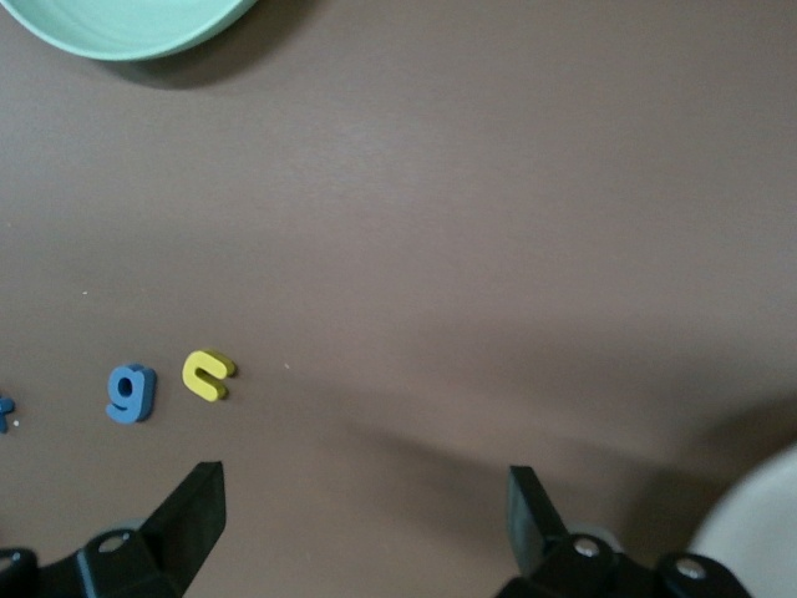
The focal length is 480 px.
Q: Please give the three-axis offset from the jaws to the blue plate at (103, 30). Give it in centimeters.
A: left by 14.2, up by 18.8, forward by 10.6
